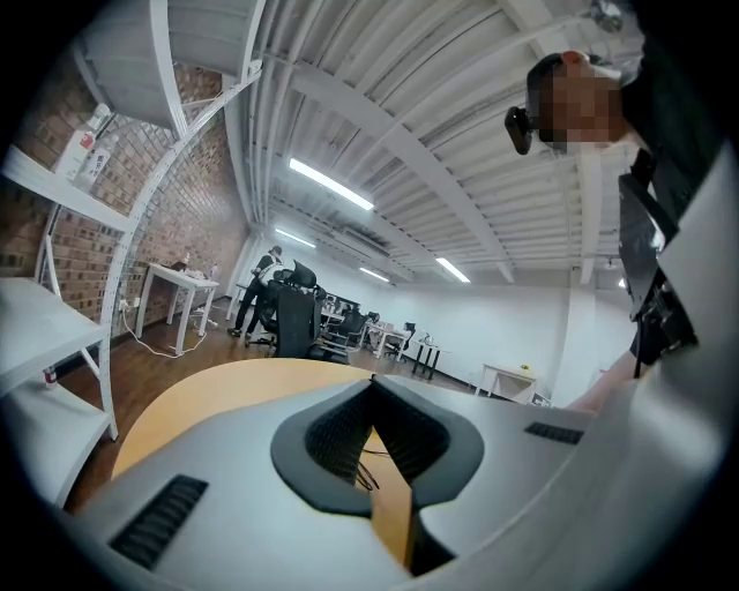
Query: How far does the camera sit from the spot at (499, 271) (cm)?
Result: 358 cm
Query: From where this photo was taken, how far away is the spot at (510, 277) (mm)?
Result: 3091 mm
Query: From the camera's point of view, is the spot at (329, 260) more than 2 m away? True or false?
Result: true
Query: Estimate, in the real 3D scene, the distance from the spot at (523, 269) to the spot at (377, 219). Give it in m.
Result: 3.40 m
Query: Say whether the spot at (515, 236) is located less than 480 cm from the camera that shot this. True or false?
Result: true
